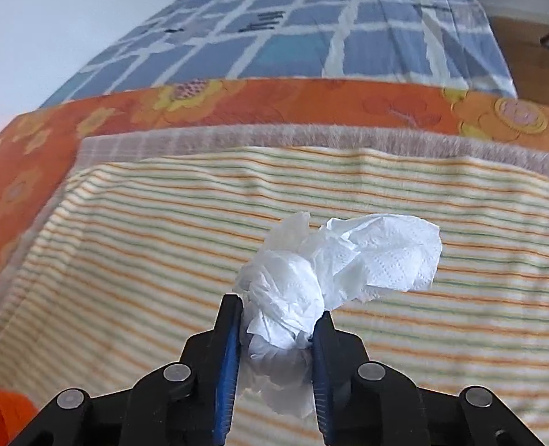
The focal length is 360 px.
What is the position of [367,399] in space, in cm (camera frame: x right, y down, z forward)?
(2.1, 3.9, 7.0)

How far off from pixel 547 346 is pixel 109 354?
27.1 centimetres

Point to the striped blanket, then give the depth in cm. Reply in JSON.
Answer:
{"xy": [512, 280], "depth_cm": 17.6}

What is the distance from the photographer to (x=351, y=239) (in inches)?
4.03

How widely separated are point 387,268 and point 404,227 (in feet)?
0.084

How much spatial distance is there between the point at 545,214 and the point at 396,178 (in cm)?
11.6

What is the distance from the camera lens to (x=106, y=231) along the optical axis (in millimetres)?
279

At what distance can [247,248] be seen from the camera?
0.236m

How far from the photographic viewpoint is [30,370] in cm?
20.9

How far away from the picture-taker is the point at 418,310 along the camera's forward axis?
0.602 feet

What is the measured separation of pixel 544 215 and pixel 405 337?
136 millimetres

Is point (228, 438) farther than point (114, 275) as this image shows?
No

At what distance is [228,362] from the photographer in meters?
0.086

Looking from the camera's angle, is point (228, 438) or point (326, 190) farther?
point (326, 190)

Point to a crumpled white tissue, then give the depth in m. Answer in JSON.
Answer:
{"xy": [328, 269], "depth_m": 0.101}

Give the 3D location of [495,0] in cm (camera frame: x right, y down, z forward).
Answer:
(93.2, -92.6, 105.3)

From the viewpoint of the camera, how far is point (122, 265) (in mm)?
253

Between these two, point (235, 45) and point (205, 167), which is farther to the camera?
point (235, 45)

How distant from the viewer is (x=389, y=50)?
0.438m
